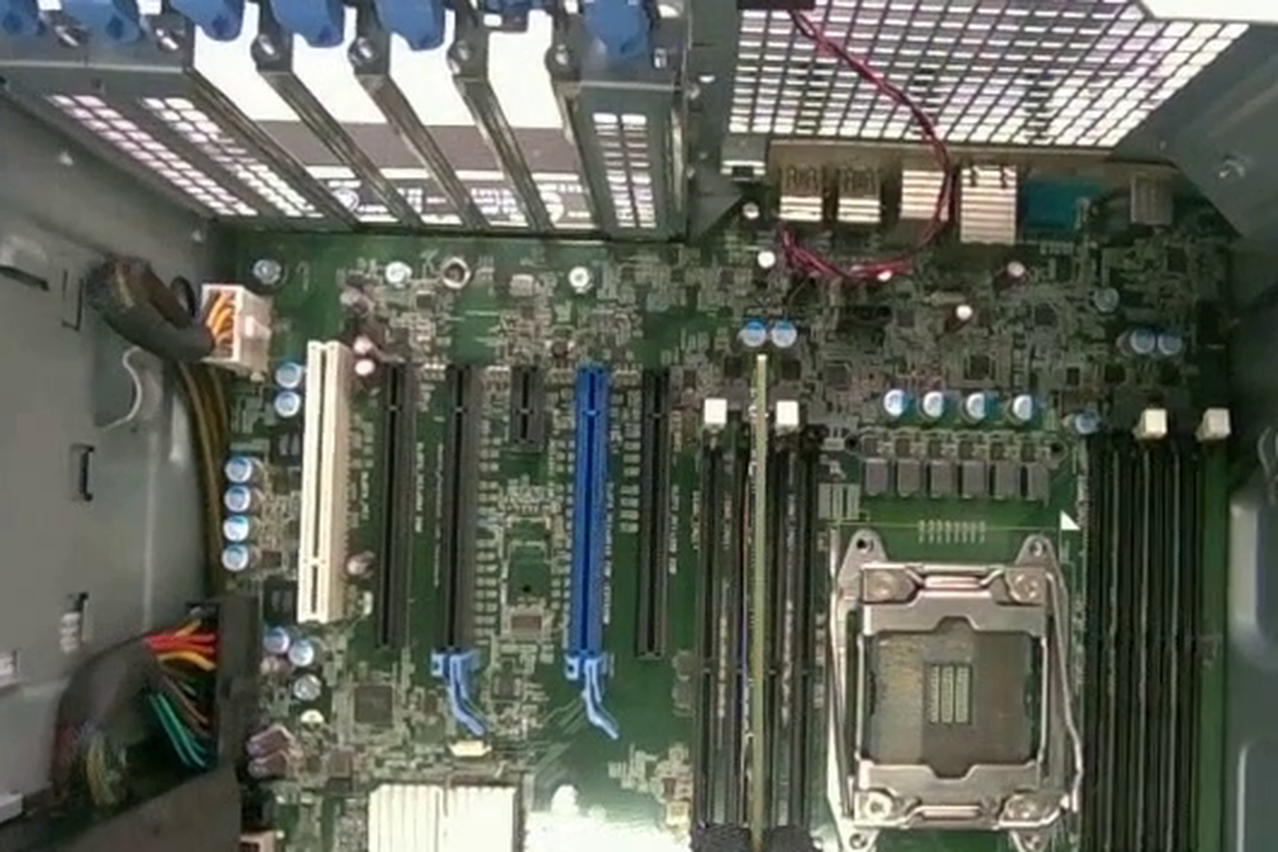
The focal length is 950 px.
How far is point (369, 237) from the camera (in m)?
0.304
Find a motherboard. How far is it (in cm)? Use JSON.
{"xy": [631, 545], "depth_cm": 30.2}
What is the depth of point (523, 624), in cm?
30.1
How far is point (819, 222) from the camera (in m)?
0.293
